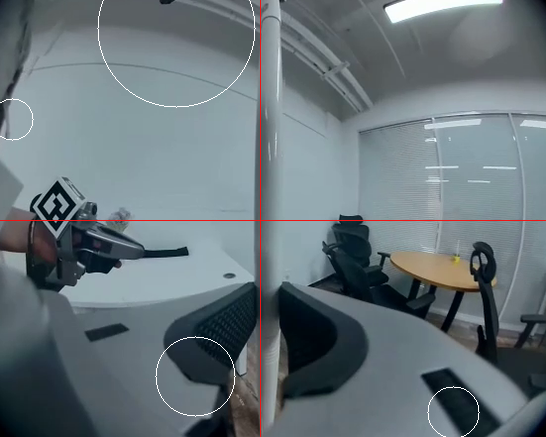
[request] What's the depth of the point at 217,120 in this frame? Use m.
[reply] 1.0 m
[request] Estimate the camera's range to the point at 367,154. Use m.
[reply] 1.9 m
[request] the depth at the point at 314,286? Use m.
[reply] 2.0 m
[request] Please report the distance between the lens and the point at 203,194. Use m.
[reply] 1.1 m
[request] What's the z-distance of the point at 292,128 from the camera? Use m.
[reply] 1.5 m
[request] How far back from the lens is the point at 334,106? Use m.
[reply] 2.0 m
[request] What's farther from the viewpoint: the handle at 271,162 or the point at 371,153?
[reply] the point at 371,153
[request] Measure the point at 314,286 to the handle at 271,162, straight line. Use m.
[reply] 2.3 m
